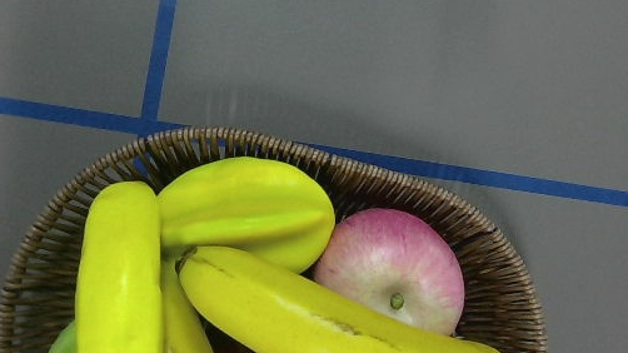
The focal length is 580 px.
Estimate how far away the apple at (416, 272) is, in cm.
30.6
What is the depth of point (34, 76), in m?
0.35
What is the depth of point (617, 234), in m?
0.39
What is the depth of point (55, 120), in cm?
35.5
